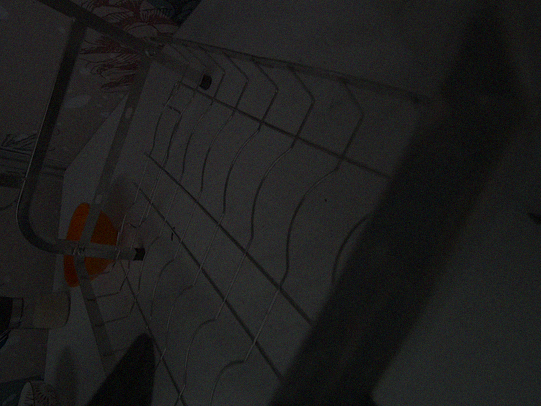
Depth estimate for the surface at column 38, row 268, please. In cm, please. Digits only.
66.8
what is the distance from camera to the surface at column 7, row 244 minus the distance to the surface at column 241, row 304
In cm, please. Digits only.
36.6
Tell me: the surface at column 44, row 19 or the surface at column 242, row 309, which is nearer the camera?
surface at column 242, row 309
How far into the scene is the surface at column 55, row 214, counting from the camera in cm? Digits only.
72.5
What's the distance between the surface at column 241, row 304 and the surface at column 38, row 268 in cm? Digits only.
67.4
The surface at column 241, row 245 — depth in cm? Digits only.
27.2
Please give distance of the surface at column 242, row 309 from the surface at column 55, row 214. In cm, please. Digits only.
71.3
